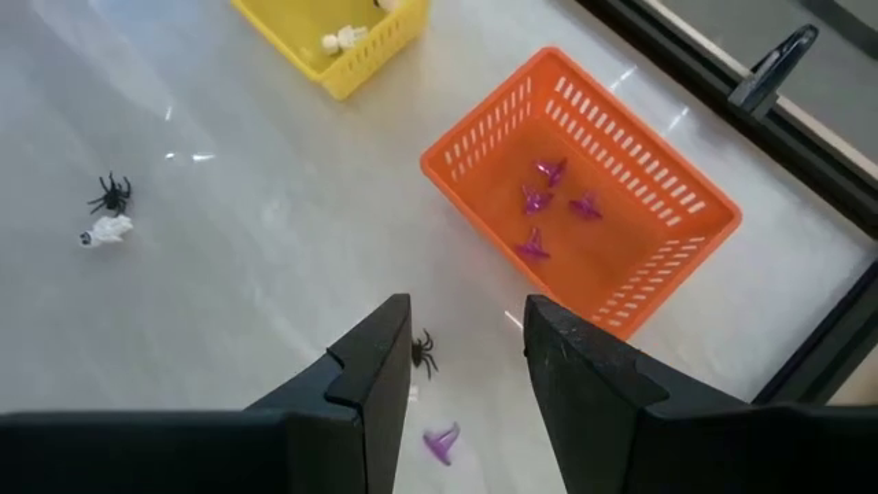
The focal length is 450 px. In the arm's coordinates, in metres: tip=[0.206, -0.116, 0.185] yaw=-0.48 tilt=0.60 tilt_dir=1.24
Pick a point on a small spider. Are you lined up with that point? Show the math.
Small spider: at (421, 347)
Going straight down, the gripper lands at: (481, 340)
Offset right in the image: about -0.040 m
Offset up in the image: about -0.005 m
Image right, in the arm's axes = (cos(yaw), sin(yaw)) = (cos(-0.48), sin(-0.48)) = (0.887, -0.462)
Image up, in the arm's axes = (-sin(yaw), cos(yaw)) = (0.462, 0.887)
Move = offset right * image right + offset up * image up = -0.040 * (0.887, -0.462) + (-0.005) * (0.462, 0.887) = (-0.038, 0.014) m
Target = tip + move = (0.206, -0.116) + (-0.038, 0.014) = (0.168, -0.102) m
Length of the move = sqrt((-0.038)^2 + 0.014^2) = 0.040 m
Lined up (within 0.02 m)? 0.040 >= 0.02, so no
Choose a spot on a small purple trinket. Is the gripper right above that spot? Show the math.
Small purple trinket: at (441, 441)
Going straight down, the gripper lands at: (481, 340)
Offset right in the image: about -0.028 m
Offset up in the image: about -0.064 m
Image right, in the arm's axes = (cos(yaw), sin(yaw)) = (cos(-0.48), sin(-0.48)) = (0.887, -0.462)
Image up, in the arm's axes = (-sin(yaw), cos(yaw)) = (0.462, 0.887)
Move = offset right * image right + offset up * image up = -0.028 * (0.887, -0.462) + (-0.064) * (0.462, 0.887) = (-0.054, -0.044) m
Target = tip + move = (0.206, -0.116) + (-0.054, -0.044) = (0.152, -0.160) m
Length of the move = sqrt((-0.054)^2 + (-0.044)^2) = 0.070 m
Lined up (within 0.02 m)? 0.070 >= 0.02, so no
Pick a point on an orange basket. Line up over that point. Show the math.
Orange basket: at (550, 117)
Going straight down, the gripper lands at: (481, 340)
Offset right in the image: about 0.050 m
Offset up in the image: about 0.152 m
Image right, in the arm's axes = (cos(yaw), sin(yaw)) = (cos(-0.48), sin(-0.48)) = (0.887, -0.462)
Image up, in the arm's axes = (-sin(yaw), cos(yaw)) = (0.462, 0.887)
Move = offset right * image right + offset up * image up = 0.050 * (0.887, -0.462) + 0.152 * (0.462, 0.887) = (0.115, 0.112) m
Target = tip + move = (0.206, -0.116) + (0.115, 0.112) = (0.321, -0.004) m
Length of the move = sqrt(0.115^2 + 0.112^2) = 0.161 m
Lined up before moving (within 0.02 m)? 0.161 >= 0.02, so no
